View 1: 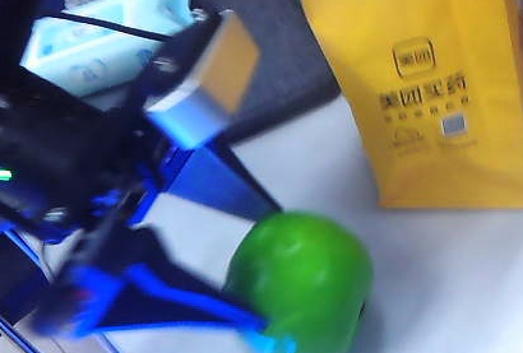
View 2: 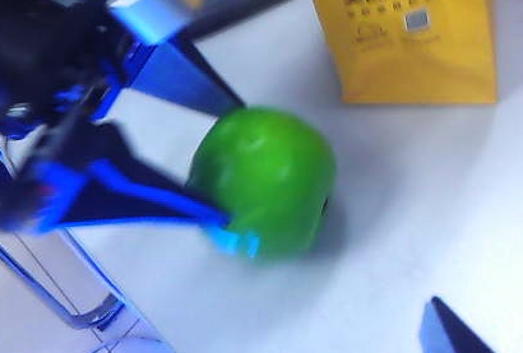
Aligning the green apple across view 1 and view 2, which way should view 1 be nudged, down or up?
up
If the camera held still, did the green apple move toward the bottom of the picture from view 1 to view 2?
no
